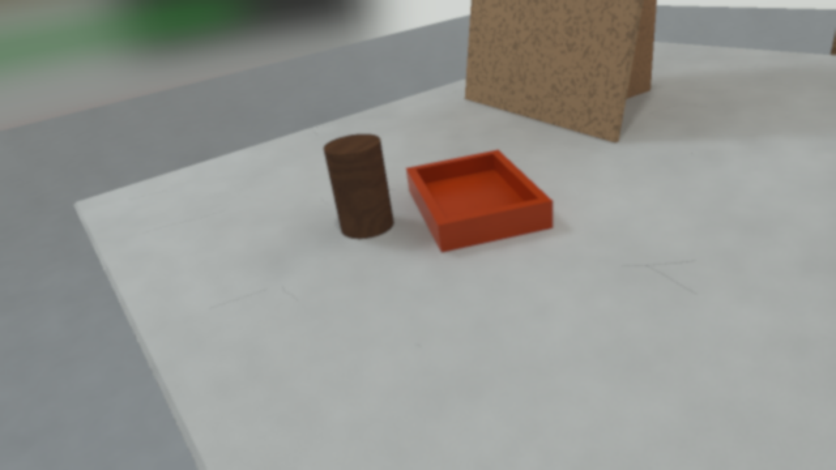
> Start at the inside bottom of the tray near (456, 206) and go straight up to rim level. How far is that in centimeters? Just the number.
1
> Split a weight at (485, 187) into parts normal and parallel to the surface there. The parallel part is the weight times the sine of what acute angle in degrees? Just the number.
0
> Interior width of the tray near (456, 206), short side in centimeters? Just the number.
5
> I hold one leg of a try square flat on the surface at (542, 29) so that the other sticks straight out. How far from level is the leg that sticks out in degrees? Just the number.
11
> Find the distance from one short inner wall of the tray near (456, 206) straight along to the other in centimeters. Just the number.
7
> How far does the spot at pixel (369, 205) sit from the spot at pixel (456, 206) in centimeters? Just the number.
5
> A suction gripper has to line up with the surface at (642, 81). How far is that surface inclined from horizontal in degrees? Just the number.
90
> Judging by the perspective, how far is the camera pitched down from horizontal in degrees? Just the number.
28
